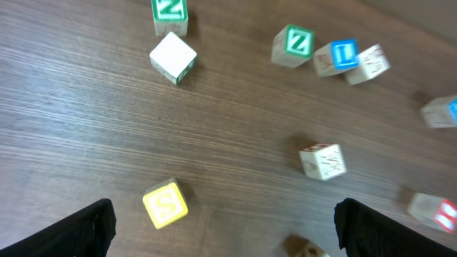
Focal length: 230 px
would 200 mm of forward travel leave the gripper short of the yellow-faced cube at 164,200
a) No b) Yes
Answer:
a) No
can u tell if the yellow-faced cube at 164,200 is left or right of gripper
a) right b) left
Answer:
b) left
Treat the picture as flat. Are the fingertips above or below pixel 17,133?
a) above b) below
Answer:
b) below
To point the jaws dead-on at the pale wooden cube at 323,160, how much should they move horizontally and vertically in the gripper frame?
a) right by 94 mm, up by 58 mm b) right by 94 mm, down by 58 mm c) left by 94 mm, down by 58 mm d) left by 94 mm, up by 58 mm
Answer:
b) right by 94 mm, down by 58 mm
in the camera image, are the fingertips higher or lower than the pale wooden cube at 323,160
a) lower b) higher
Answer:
a) lower
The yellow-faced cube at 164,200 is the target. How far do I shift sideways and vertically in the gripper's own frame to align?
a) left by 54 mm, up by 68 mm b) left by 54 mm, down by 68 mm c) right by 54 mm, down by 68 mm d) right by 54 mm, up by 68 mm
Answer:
b) left by 54 mm, down by 68 mm
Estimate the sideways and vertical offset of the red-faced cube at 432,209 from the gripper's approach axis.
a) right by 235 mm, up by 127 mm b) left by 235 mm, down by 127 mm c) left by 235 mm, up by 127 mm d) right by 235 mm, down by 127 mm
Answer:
d) right by 235 mm, down by 127 mm
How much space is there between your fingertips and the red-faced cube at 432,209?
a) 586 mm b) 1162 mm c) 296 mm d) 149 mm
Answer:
c) 296 mm
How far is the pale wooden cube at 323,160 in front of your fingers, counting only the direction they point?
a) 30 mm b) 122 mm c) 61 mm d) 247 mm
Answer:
b) 122 mm
